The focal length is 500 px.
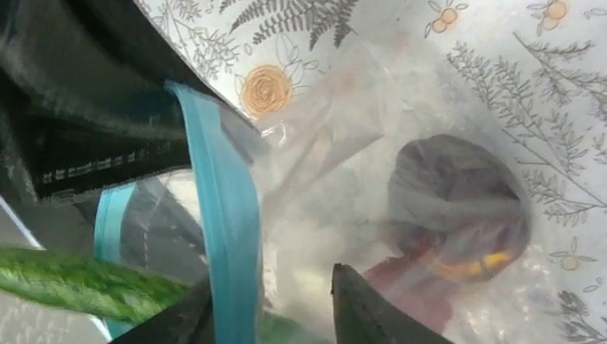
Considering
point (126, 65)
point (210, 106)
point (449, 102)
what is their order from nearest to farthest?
point (126, 65), point (210, 106), point (449, 102)

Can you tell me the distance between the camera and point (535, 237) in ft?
1.01

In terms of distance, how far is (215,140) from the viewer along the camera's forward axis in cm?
13.7

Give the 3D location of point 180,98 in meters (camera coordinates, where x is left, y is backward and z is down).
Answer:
(0.037, -0.147, -0.022)

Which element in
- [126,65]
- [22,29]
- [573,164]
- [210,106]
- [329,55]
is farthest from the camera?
[329,55]

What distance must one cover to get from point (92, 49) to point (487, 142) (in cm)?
26.0

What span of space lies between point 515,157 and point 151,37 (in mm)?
245

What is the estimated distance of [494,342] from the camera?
315 mm

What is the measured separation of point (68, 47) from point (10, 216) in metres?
0.44

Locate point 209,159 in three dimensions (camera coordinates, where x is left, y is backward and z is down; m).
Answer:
(0.024, -0.127, -0.003)

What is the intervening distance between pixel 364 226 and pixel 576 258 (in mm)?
128

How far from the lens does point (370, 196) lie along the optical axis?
0.33m

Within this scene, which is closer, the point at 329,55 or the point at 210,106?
the point at 210,106

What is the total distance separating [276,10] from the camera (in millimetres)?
368

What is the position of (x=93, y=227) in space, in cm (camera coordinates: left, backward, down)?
(18.7, -42.9, 4.9)

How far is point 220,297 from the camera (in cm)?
11.3

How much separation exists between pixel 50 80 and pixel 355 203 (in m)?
0.25

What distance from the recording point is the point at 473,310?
32.0cm

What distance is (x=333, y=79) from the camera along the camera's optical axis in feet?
1.15

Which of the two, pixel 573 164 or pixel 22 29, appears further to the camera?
pixel 573 164

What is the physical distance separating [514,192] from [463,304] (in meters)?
0.08

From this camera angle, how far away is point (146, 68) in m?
0.14
